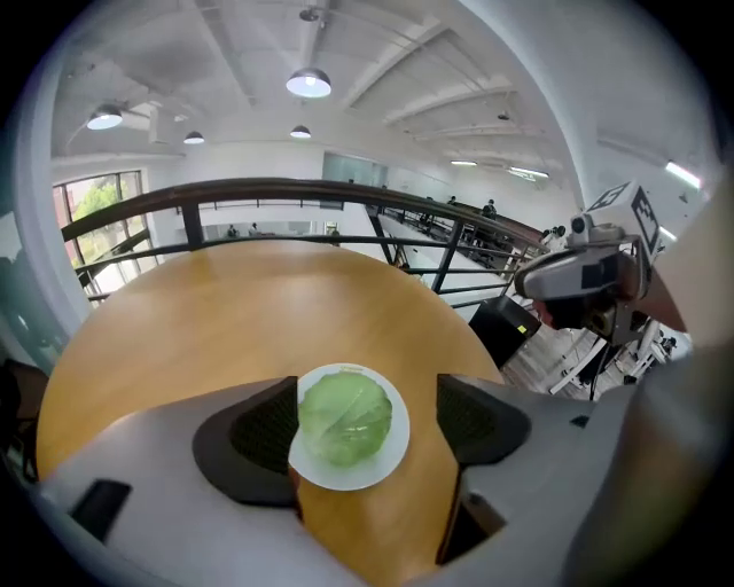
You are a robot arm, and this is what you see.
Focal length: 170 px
Which of these is closer to the viewer: the spot at pixel <477, 190> or the spot at pixel <422, 251>?
Answer:
the spot at pixel <422, 251>
Which of these is closer to the viewer: the spot at pixel <314, 273> or the spot at pixel <302, 404>?
Answer:
the spot at pixel <302, 404>
Which of these is closer to the viewer: the spot at pixel <375, 429> or the spot at pixel <280, 139>?
Answer:
the spot at pixel <375, 429>
I'd like the distance from the camera to the spot at pixel <498, 159>. I need it in m.
Answer:
3.94 m
Measure the spot at pixel <477, 190> to the spot at pixel <280, 139>, straight line. I need it in m.
Answer:
7.17 m
